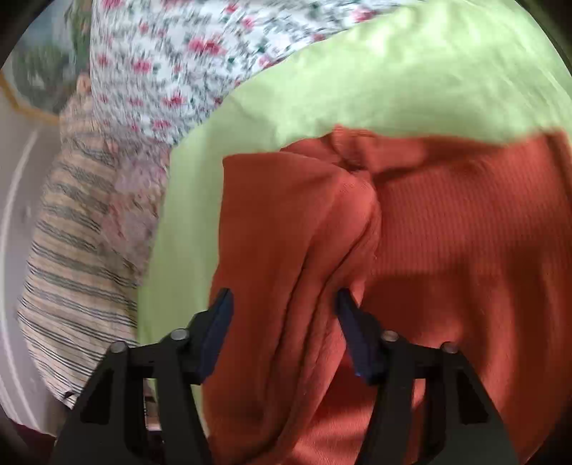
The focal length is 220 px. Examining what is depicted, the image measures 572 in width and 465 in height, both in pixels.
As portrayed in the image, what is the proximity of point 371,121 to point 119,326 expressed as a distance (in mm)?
807

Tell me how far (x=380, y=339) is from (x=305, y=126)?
19.4 centimetres

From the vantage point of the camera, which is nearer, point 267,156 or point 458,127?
point 458,127

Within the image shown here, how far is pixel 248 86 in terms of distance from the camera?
25.2 centimetres

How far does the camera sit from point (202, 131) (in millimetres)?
368

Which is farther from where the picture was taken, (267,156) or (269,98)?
(269,98)

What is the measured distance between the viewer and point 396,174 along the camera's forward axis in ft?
0.401

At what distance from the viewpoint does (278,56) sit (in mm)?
209

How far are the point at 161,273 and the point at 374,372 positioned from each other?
542 mm

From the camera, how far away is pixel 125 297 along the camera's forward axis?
23.18 inches

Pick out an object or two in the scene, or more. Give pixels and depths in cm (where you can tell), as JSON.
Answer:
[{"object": "striped cloth", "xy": [72, 250]}, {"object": "green sheet", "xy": [393, 72], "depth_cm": 12.6}, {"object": "orange garment", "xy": [446, 233], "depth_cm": 9.8}]

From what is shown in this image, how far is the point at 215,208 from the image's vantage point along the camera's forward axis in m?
0.310

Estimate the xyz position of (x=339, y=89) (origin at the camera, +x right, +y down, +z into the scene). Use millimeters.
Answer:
(52, -136, 167)

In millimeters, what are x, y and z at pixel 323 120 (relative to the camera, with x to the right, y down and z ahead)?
(37, -107, 181)

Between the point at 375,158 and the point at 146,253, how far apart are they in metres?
0.707

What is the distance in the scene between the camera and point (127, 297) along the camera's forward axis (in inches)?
23.40

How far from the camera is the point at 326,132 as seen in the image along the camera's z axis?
0.581 ft

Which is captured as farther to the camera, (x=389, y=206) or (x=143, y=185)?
(x=143, y=185)
